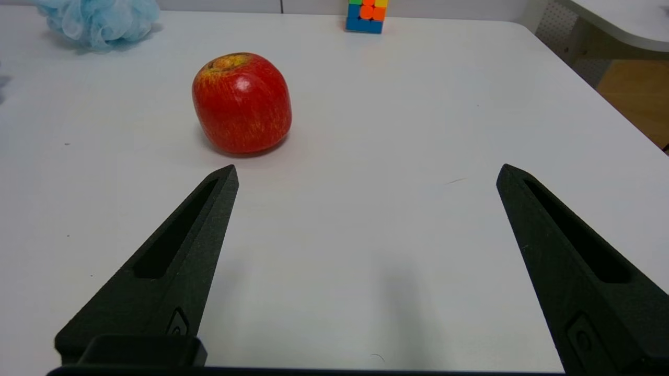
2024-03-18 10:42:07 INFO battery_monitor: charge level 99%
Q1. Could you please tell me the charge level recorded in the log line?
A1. The recorded charge level is 99%.

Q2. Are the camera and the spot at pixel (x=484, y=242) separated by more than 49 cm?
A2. nope

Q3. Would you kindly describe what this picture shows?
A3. Two dark gripper fingers extend over a white table holding a red apple, with a light blue mesh puff and a colorful puzzle cube near the far edge.

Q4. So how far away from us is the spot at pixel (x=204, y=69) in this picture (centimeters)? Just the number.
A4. 26.1

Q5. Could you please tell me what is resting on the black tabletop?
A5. The tabletop is actually white.

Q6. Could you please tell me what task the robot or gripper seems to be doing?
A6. Possibly reaching to pick something up.

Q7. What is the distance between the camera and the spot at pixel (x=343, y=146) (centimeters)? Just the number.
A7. 30.1

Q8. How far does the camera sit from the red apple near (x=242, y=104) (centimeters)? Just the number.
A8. 24.9

